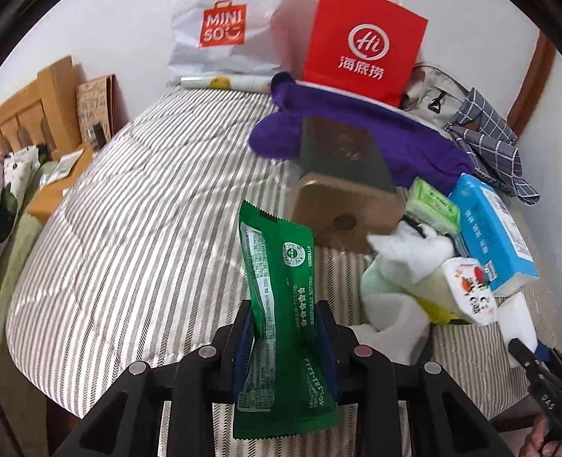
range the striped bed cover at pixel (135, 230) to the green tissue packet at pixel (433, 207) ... 0.30 meters
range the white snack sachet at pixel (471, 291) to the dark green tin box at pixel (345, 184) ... 0.13 meters
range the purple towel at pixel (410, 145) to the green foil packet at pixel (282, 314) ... 0.39 meters
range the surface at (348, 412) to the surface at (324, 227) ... 0.14 meters
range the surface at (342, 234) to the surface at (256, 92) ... 0.36 meters
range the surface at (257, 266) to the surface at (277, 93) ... 0.34 meters
